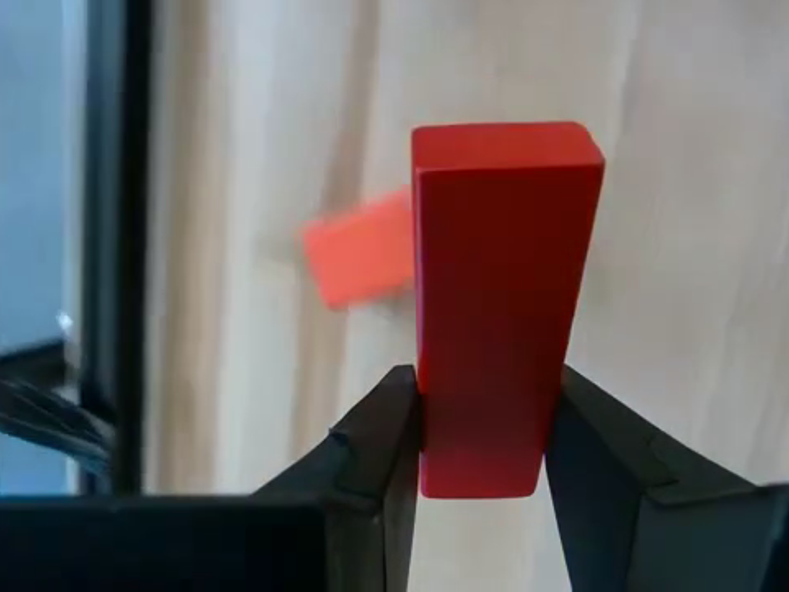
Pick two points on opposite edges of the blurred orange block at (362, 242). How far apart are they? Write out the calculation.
True size ≈ 3.0 cm
Edge pixels: (351, 208), (381, 297)
Size in the image = sqrt((381 - 351)^2 + (297 - 208)^2) = 94 px
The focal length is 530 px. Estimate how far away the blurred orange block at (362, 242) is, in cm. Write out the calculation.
Depth = focal length * true size / size in the image = 530 * 3.0 / 94 = 16.9 cm
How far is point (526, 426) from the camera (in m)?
0.10
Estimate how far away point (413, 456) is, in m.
0.09
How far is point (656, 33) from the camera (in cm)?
16.6
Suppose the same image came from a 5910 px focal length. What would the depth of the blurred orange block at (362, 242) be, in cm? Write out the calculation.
Depth = focal length * true size / size in the image = 5910 * 3.0 / 94 = 188.6 cm
